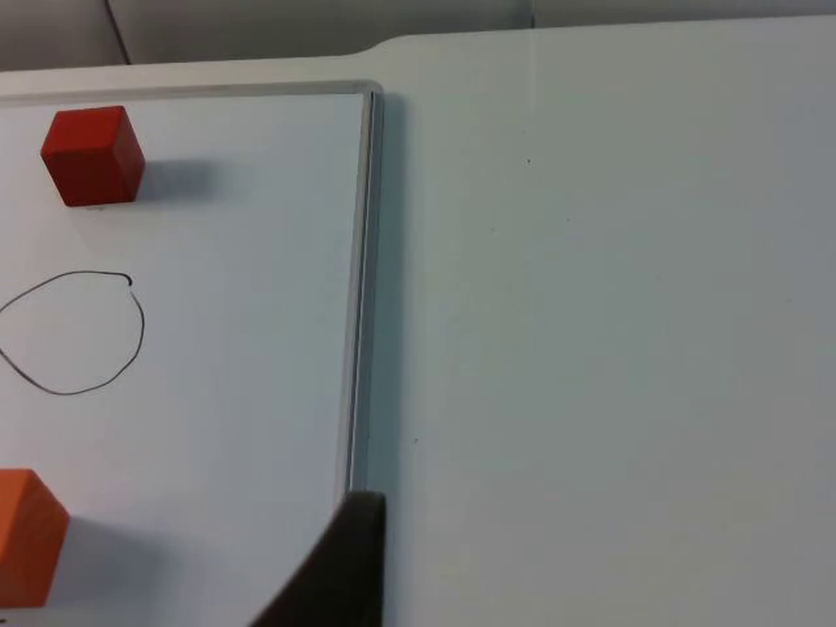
Do you know how wide the red cube seen at [92, 150] is? In cm, please.

6.8cm.

What's the z-distance of the orange cube seen at [33, 519] from the camera? In cm, please.

37.9cm.

